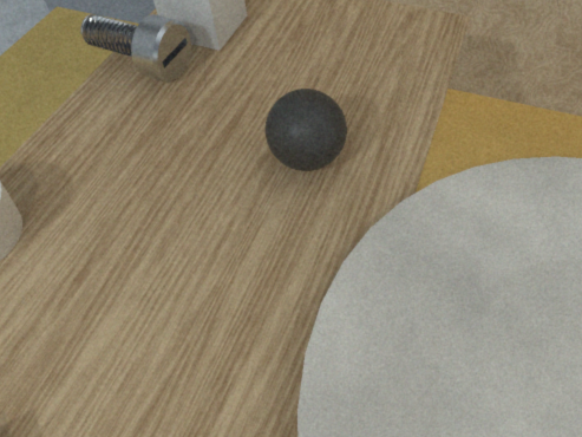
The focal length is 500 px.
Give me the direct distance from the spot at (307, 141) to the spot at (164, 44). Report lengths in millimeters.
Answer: 118 mm
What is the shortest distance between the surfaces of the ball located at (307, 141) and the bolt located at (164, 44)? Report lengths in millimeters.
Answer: 82 mm
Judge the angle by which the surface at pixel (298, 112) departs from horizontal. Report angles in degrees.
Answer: 22°
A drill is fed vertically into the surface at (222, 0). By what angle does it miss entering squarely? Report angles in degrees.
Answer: 90°
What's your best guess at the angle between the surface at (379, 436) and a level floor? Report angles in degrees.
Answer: 10°
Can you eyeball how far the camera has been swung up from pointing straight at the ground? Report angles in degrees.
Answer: 34°
